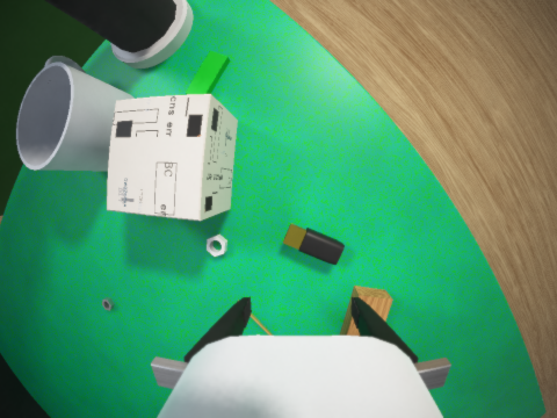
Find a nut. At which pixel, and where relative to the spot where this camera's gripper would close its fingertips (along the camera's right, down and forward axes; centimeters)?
(212, 249), offset (-7.0, -2.3, 7.5)

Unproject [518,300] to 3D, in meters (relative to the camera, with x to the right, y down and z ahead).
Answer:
(1.053, 0.410, 0.784)

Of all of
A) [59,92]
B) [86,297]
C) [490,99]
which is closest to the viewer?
[59,92]

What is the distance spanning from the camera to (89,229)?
0.240 metres

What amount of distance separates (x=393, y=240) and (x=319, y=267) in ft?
0.228

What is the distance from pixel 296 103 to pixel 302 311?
182 mm

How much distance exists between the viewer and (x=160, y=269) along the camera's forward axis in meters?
0.236

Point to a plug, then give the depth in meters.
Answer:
(315,244), 0.203 meters

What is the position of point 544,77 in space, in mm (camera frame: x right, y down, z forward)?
(1219, -622, 666)

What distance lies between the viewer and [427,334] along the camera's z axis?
0.727ft

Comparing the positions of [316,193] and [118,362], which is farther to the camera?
[118,362]

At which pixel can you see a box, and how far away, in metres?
(172, 157), 0.150 metres

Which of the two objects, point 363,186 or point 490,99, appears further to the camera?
point 490,99

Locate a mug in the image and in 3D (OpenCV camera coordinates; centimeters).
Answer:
[51,117], at (-21.3, -8.3, 17.4)

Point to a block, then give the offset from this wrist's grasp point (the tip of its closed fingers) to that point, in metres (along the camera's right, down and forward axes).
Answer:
(208, 73), offset (-0.075, -0.173, 0.054)

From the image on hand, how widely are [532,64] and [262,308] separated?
4.715ft

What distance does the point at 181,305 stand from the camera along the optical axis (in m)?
0.238

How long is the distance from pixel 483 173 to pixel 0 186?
1590 mm

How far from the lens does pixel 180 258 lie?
0.233m

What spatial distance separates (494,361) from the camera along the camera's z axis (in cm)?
21.9

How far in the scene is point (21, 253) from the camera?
0.847 feet

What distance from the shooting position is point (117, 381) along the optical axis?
26.2 cm
